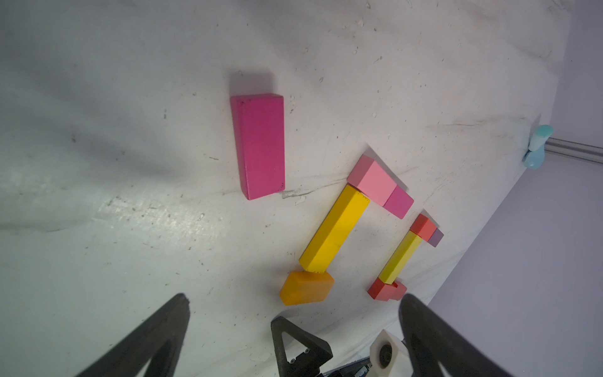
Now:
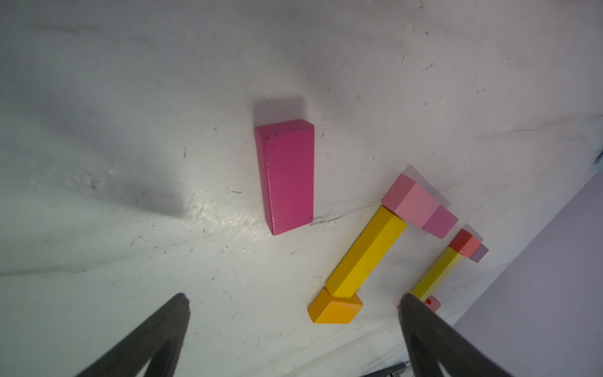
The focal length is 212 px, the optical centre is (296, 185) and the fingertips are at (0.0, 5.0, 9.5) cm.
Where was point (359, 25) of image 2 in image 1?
[319, 16]
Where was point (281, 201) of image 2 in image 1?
[255, 168]
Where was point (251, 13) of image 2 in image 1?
out of view
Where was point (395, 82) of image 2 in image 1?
[352, 69]
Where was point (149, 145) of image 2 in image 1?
[131, 105]
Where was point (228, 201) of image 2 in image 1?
[205, 167]
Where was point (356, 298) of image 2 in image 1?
[328, 275]
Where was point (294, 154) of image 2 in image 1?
[266, 121]
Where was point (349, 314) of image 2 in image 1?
[322, 293]
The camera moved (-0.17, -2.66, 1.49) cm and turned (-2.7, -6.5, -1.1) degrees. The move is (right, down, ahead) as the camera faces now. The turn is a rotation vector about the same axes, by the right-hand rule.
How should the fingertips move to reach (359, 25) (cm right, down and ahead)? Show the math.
In image 1: (319, 16)
Lens distortion: small, but non-square pixels can throw off triangulation
Depth by eye ≈ 10.9 cm
Right of the camera ≈ 3.3 cm
Down from the camera ≈ -7.7 cm
From the fingertips = (right, down, depth) - fingertips = (3.3, -7.7, 10.9) - (0.0, 5.0, 9.5) = (3.3, -12.7, 1.4) cm
Between the fingers? no
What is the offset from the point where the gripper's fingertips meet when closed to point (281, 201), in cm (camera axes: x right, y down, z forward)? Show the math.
In image 1: (255, 168)
Lens distortion: small
Without the rotation = (255, 168) rotated by (2.7, 6.5, 1.1) degrees = (280, 158)
Disparity in y = 158 - 201 = -43 px
Pixels from centre = 158 - 185 = -27 px
Depth = (focal length * move down - pixels from centre * move ahead) / disparity = (212 * (-2.66) - (-27) * 1.49) / (-43) = (-563.92 - (-40.23)) / (-43) = -523.69 / (-43) = 12.2 cm
Right of the camera = (x - centre x) * depth / focal length = (281 - 296) * 12.2 / 212 = -0.9 cm
Down from the camera = (y - centre y) * depth / focal length = (201 - 185) * 12.2 / 212 = 0.9 cm
From the fingertips = (right, down, depth) - fingertips = (-0.9, 0.9, 12.2) - (0.0, 5.0, 9.5) = (-0.9, -4.1, 2.7) cm
Between the fingers? no
